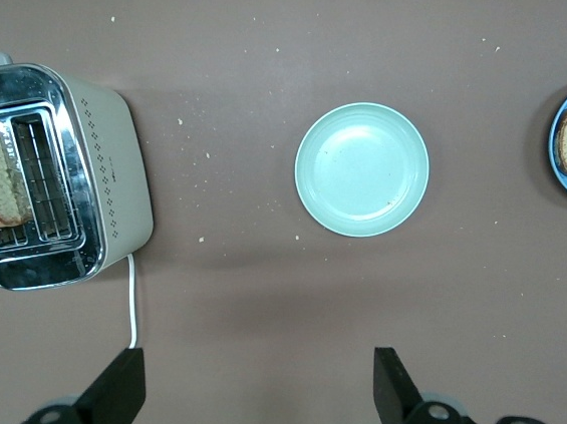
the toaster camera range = 43.8 cm
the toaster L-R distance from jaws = 25.6 cm to the left
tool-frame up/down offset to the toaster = 7.0 cm up
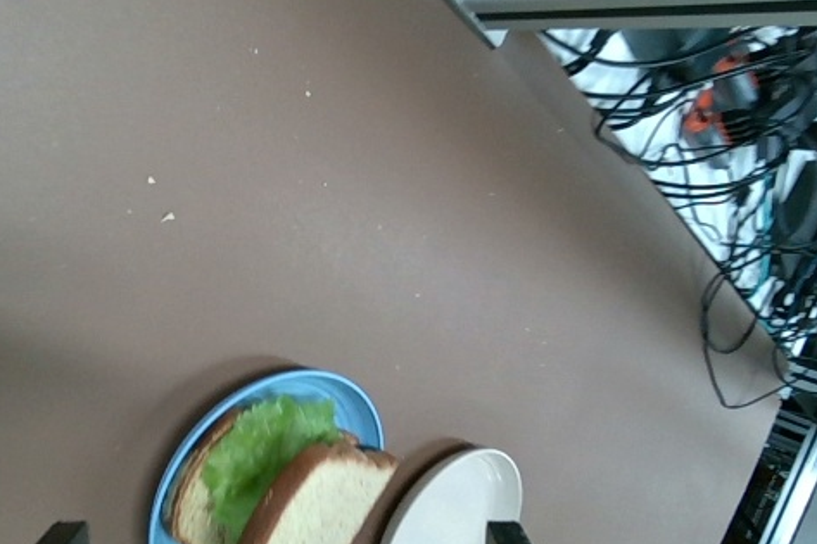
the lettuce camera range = 46.2 cm
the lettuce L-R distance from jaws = 4.1 cm to the left
